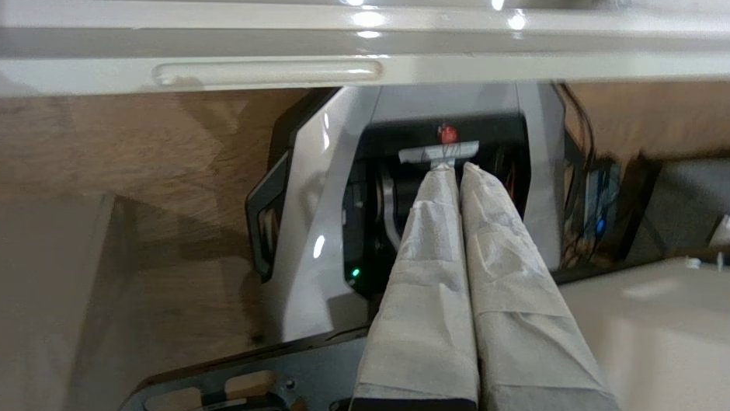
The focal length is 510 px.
Query: Which of pixel (174, 40) and pixel (338, 362) is at the greater distance from the camera? Answer in a sentence.
Result: From the camera's viewpoint, the farther of pixel (174, 40) and pixel (338, 362) is pixel (338, 362).
Query: Distance of pixel (597, 116) relative to pixel (26, 43)? Answer in inches. Tell me briefly.
Result: Straight-line distance, pixel (26, 43) to pixel (597, 116): 43.8 inches.
Query: Where along the depth axis is pixel (26, 43), counting from the camera? Answer in inches. Answer in a sentence.
Result: From where the picture was taken, pixel (26, 43) is about 10.5 inches away.
Query: need distance pixel (338, 362) to pixel (64, 29)
Answer in inches. Answer in a sentence.
Result: Between pixel (338, 362) and pixel (64, 29), the distance is 10.4 inches.
